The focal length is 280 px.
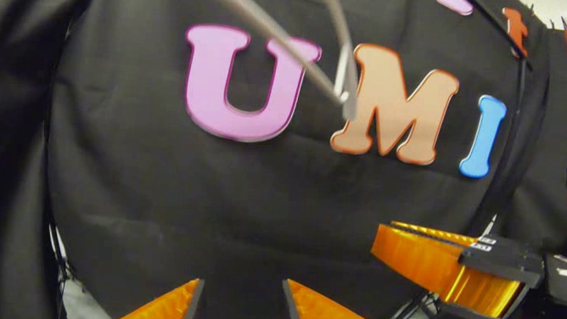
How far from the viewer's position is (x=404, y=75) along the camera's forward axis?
0.571 meters

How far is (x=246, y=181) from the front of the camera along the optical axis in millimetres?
641

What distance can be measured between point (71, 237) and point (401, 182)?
38.93 inches

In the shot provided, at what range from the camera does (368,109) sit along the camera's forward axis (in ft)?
1.899

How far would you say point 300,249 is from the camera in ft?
2.350

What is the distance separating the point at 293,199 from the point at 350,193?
15.0 centimetres

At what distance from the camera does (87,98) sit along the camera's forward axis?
511 mm

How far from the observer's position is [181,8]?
495mm

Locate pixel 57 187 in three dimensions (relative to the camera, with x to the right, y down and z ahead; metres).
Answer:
(-0.621, 0.089, 0.555)

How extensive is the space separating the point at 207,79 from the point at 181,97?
0.253ft

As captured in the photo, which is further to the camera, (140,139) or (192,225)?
(192,225)

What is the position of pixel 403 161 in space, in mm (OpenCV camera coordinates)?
(320, 5, 671)

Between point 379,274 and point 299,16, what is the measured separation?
2.865ft

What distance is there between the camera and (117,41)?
0.493 metres

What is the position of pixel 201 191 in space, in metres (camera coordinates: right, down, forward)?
(-0.198, 0.088, 0.632)

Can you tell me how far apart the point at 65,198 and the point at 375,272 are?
0.979 m

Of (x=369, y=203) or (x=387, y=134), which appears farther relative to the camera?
(x=369, y=203)

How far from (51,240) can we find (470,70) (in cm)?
140.0

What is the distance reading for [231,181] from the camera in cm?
63.6

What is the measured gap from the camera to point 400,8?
1.710ft
